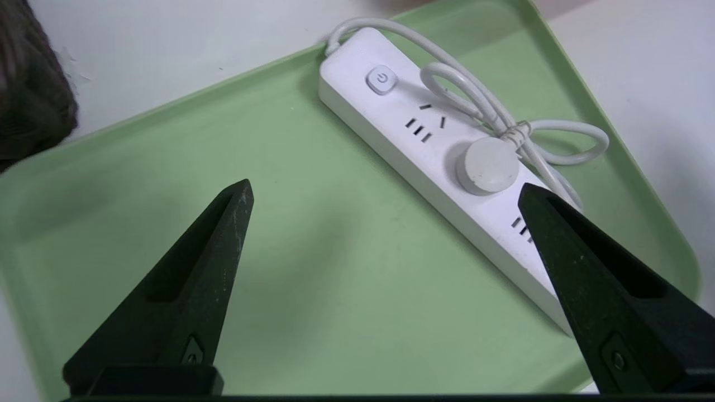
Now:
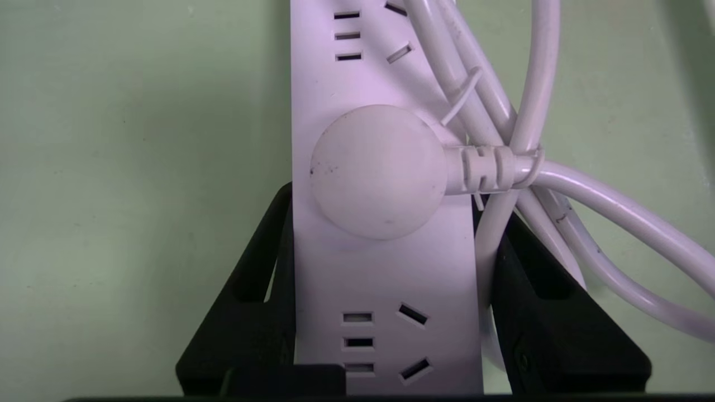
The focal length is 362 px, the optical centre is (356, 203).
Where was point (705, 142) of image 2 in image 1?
[579, 111]
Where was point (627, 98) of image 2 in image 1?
[536, 97]
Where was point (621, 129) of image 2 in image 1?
[539, 114]
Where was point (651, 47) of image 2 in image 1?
[539, 68]
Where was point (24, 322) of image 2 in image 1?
[261, 312]
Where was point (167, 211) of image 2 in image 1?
[320, 225]
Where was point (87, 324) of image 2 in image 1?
[298, 302]
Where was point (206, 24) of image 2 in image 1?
[304, 114]
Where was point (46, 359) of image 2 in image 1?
[282, 329]
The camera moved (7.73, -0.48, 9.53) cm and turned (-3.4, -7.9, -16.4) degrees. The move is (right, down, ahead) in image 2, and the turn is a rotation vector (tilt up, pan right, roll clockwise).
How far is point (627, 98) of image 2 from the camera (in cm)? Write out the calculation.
In image 1: (536, 97)
Lens distortion: small
Corrected for the turn = (536, 97) rotated by (3.4, 7.9, 16.4) degrees = (636, 132)
Disparity in y = 132 - 98 = 34 px
Pixels from centre = 132 - 203 = -71 px
Depth = (focal length * move down - pixels from centre * move ahead) / disparity = (362 * (-0.48) - (-71) * 9.53) / 34 = (-173.76 - (-676.63)) / 34 = 502.87 / 34 = 14.8 cm
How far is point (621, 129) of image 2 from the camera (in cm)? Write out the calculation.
In image 1: (539, 114)
Lens distortion: small
Corrected for the turn = (539, 114) rotated by (3.4, 7.9, 16.4) degrees = (633, 151)
Disparity in y = 151 - 129 = 22 px
Pixels from centre = 151 - 203 = -52 px
Depth = (focal length * move down - pixels from centre * move ahead) / disparity = (362 * (-0.48) - (-52) * 9.53) / 22 = (-173.76 - (-495.56)) / 22 = 321.8 / 22 = 14.6 cm
